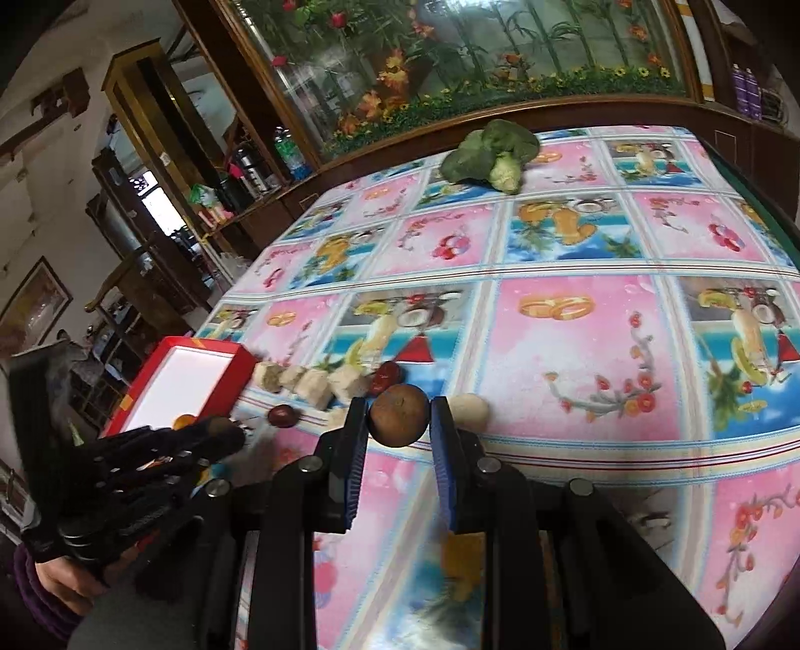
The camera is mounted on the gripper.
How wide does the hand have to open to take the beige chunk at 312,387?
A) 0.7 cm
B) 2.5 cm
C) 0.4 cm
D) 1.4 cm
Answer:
B) 2.5 cm
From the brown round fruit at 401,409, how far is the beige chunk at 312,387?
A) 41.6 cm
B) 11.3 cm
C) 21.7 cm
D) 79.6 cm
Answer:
B) 11.3 cm
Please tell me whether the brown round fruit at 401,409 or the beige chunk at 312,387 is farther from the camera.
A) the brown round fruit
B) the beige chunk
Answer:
B) the beige chunk
